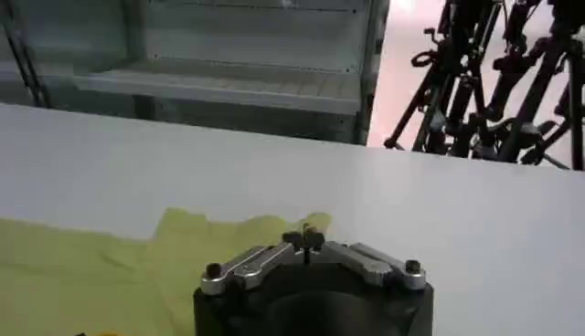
Question: In terms of depth, which comes first from the camera: point (519, 204) or the shirt at (183, 246)?
Answer: shirt at (183, 246)

Question: Which lies at a shorter distance from the camera: point (203, 179) or point (153, 51)?
Answer: point (203, 179)

Question: Work out how far point (40, 23) is from the camera's viewpoint. Use m. Number only.
Answer: 0.850

Question: Would point (157, 248) be more than 0.14 m from the camera in this shot?
Answer: yes

Question: Tell me the distance between point (115, 247) and the shirt at (183, 246). Use m. Number only.
Answer: 0.049

Question: Ranking point (55, 155) and point (115, 247) by distance from the camera, which comes out farther?
Answer: point (55, 155)

Question: What distance is there between point (203, 179) and point (519, 204)? Use m. Number only.
Answer: 0.318

